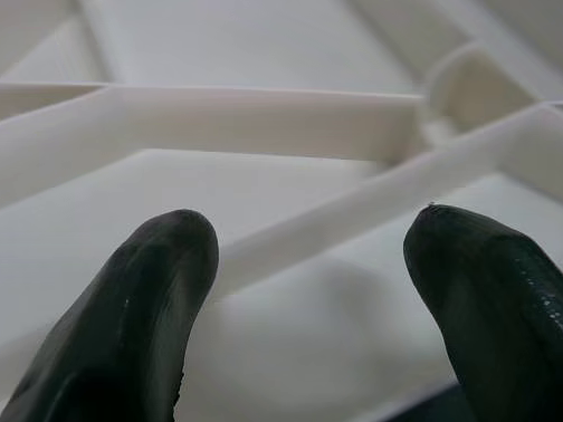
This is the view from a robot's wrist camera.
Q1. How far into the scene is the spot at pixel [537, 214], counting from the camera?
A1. about 132 mm

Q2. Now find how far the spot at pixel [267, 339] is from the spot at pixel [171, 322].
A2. about 54 mm

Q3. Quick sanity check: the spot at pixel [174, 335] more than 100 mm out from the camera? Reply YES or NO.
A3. NO

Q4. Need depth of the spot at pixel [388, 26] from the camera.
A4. about 167 mm

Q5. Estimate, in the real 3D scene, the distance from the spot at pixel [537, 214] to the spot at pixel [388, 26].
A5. about 86 mm

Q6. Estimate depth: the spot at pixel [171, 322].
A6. about 71 mm

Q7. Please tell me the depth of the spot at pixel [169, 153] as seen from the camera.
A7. about 153 mm

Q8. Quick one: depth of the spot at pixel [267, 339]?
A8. about 121 mm

